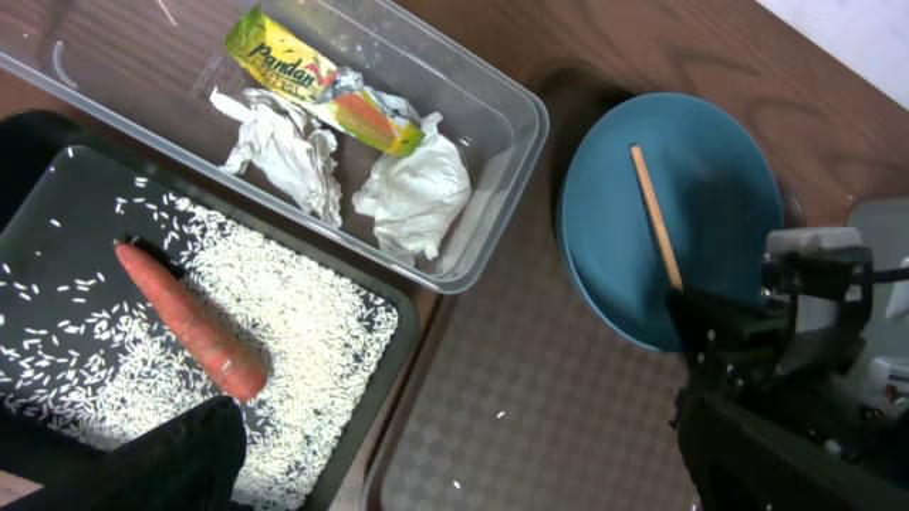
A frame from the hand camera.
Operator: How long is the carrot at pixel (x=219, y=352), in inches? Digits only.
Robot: 5.0
